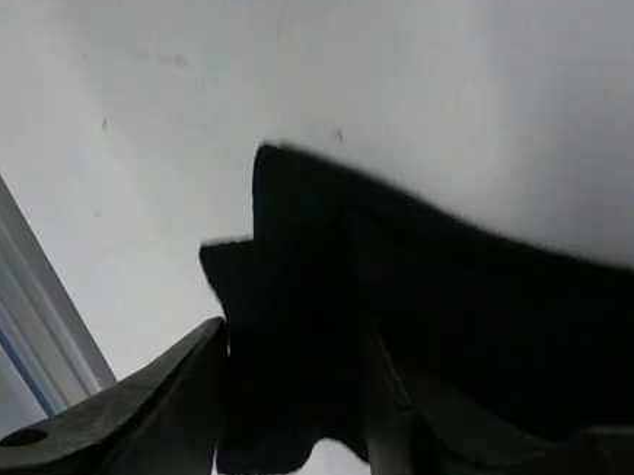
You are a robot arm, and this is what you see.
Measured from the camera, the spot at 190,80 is 15.0 cm away.
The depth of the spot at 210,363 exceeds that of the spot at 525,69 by 2.1 cm.
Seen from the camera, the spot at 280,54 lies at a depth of 13.2 cm.
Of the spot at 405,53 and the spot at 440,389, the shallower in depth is the spot at 440,389.
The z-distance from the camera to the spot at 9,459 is 6.0 cm.
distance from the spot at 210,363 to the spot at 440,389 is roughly 5.5 cm
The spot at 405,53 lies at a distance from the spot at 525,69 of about 2.4 cm.
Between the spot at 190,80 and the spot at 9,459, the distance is 11.1 cm.
